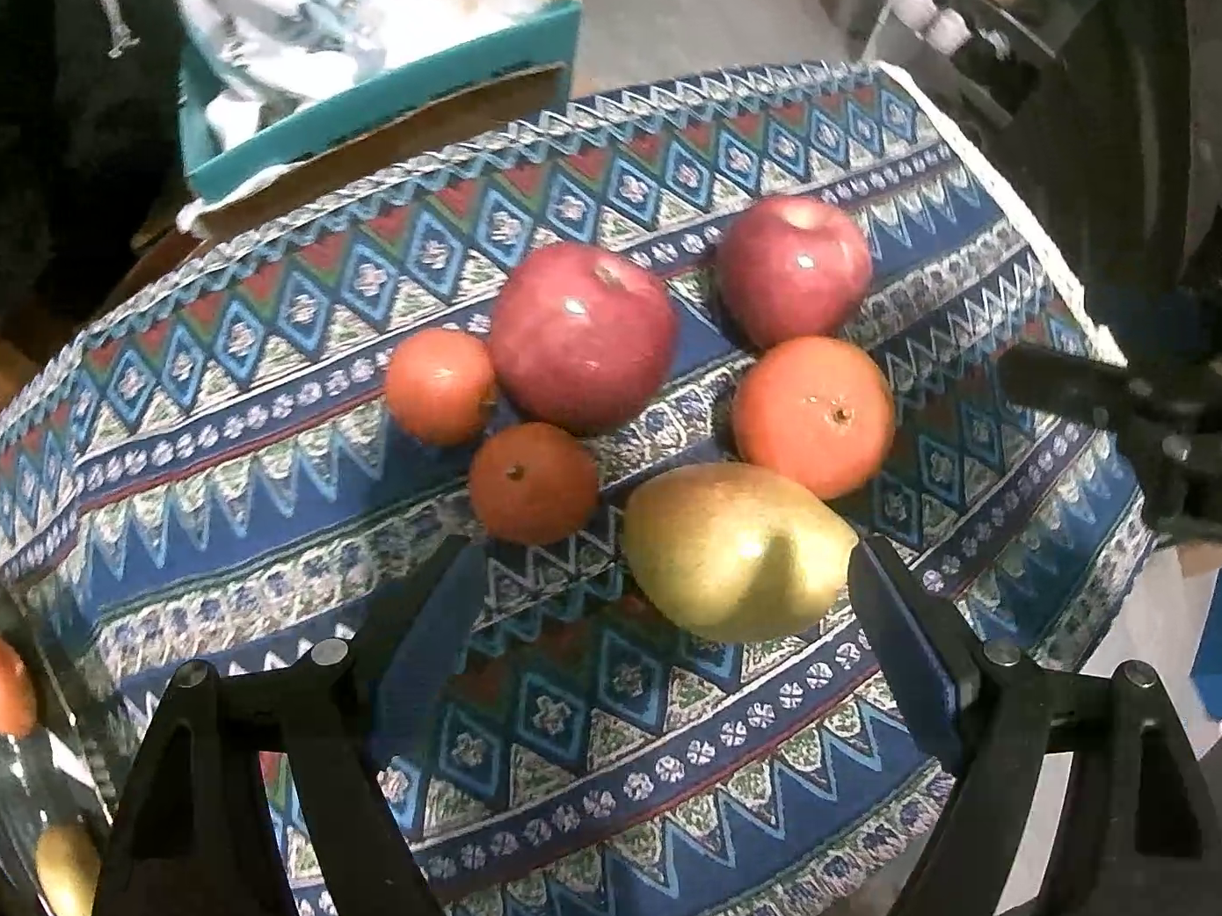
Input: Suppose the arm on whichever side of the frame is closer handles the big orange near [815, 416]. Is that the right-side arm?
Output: yes
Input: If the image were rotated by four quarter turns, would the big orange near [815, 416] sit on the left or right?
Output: right
